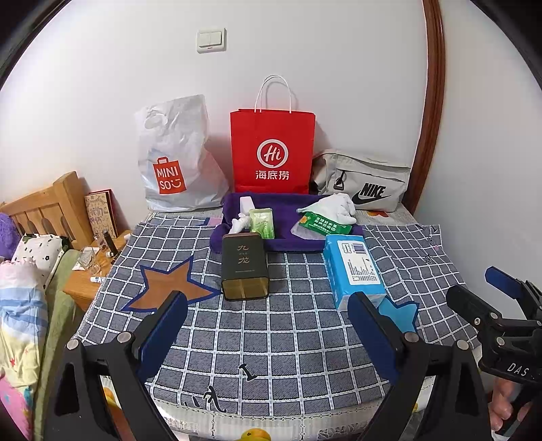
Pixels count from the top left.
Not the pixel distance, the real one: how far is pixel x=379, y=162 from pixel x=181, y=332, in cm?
Approx. 69.7 centimeters.
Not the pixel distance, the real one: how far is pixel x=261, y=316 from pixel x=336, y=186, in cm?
Approx. 44.4 centimeters.
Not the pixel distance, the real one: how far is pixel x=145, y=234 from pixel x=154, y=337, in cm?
Approx. 50.2 centimeters.
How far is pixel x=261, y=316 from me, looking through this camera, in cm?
Approx. 33.9 centimeters.
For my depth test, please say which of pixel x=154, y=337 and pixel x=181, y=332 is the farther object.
Pixel x=181, y=332.
